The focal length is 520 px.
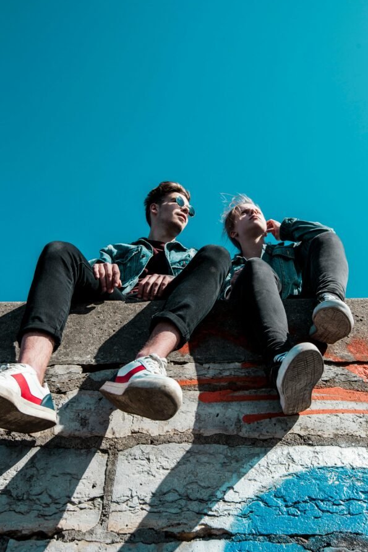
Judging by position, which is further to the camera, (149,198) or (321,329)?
(149,198)

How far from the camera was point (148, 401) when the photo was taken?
1645mm

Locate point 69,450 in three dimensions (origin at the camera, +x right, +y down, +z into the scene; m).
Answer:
(-0.41, 0.62, 1.87)

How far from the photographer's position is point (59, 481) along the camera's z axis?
1774 mm

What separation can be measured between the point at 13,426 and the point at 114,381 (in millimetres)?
360

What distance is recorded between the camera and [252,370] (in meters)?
2.13

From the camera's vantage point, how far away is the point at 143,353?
6.13ft

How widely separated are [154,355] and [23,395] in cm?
45

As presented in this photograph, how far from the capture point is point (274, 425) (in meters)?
1.91

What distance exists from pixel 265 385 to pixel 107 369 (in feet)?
2.16

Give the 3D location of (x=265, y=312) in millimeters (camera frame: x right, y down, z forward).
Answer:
(336, 150, 2151)

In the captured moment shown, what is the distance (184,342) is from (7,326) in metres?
0.91

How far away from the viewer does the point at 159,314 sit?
201 centimetres

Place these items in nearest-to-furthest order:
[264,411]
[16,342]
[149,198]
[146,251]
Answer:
1. [264,411]
2. [16,342]
3. [146,251]
4. [149,198]

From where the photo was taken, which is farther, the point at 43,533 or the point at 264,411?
the point at 264,411

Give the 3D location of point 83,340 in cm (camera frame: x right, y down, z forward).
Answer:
(-45, 28, 233)

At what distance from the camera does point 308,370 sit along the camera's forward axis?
175cm

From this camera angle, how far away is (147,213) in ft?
12.9

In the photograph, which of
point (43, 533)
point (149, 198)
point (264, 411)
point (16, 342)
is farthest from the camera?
point (149, 198)

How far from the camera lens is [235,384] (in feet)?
6.82

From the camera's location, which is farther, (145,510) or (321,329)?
(321,329)

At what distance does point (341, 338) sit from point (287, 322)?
24 centimetres

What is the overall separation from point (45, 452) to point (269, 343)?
36.0 inches
